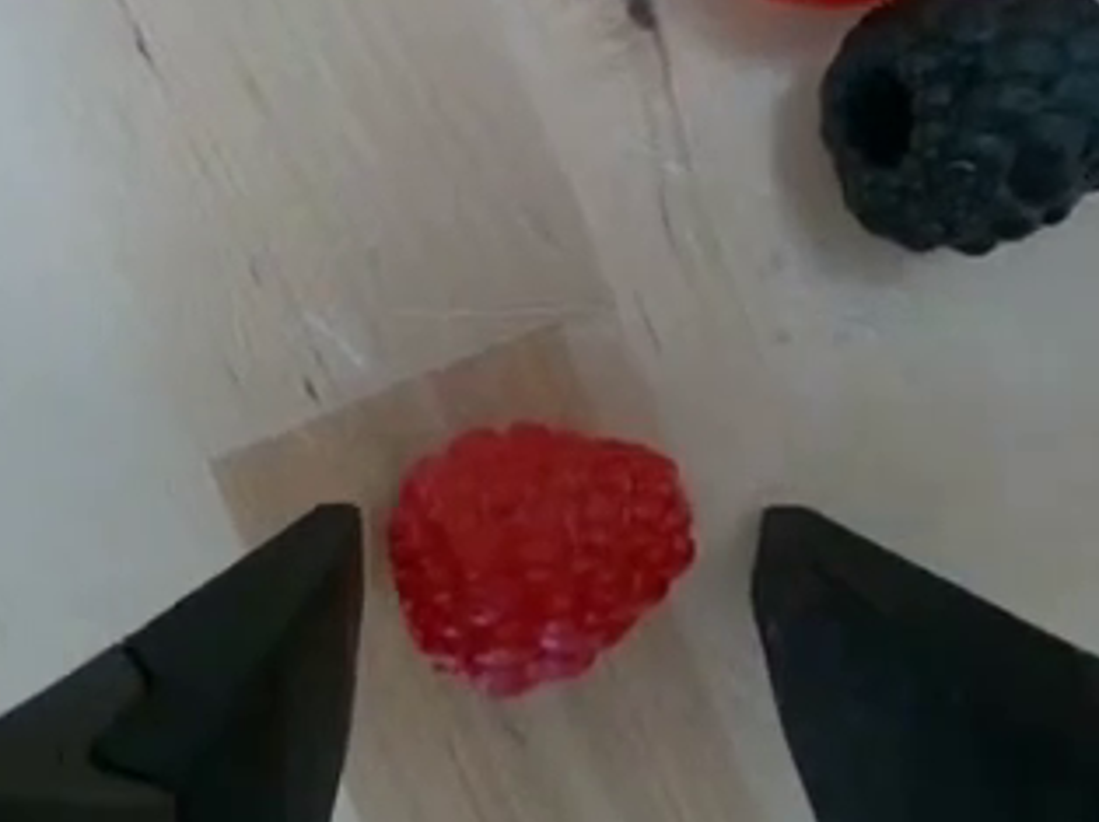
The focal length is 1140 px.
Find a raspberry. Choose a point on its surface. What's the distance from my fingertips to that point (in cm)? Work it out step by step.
Where the fingertips would meet: at (570, 548), depth ≈ 10.9 cm
Raspberry: at (540, 554), depth ≈ 8.9 cm
Forward = object depth - fingertip depth = 8.9 - 10.9 = -2.0 cm
Right of the fingertips ≈ -0.4 cm
Down from the fingertips ≈ -0.3 cm
Distance = √(forward² + right² + down²) = √((-2.0)² + (-0.4)² + (-0.3)²) = 2.1 cm
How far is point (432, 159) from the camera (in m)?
0.102
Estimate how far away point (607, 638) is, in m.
0.093
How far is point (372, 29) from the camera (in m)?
0.101
